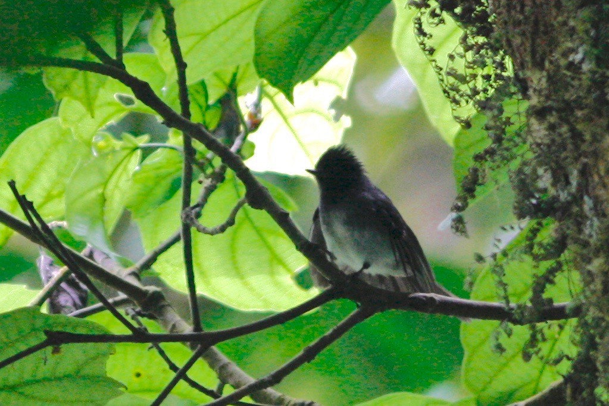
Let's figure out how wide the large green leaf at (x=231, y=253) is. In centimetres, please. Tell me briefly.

The large green leaf at (x=231, y=253) is approximately 8.0cm in width.

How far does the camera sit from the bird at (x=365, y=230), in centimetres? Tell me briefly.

The bird at (x=365, y=230) is at a depth of 74.7cm.

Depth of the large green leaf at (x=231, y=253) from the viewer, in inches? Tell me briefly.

From the viewpoint of this photo, the large green leaf at (x=231, y=253) is 25.3in away.

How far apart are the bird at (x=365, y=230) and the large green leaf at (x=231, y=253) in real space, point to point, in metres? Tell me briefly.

The Euclidean distance from the bird at (x=365, y=230) to the large green leaf at (x=231, y=253) measures 0.140m.

